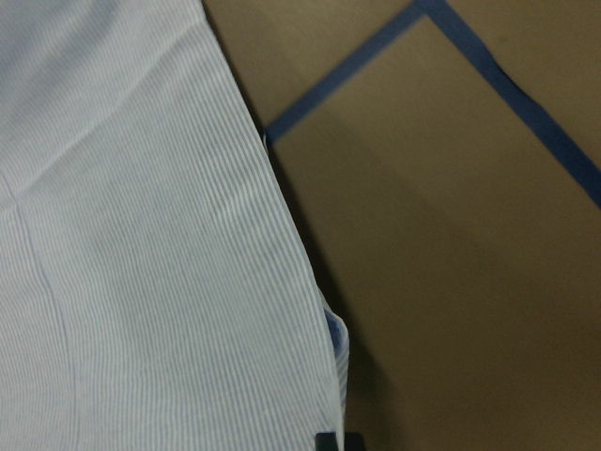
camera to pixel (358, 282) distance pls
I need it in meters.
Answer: 0.209
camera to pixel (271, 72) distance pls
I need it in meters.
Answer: 0.224
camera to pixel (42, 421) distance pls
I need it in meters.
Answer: 0.249
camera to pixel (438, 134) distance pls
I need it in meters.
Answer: 0.200
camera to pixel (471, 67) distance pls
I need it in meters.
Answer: 0.197
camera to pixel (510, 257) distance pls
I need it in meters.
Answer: 0.190
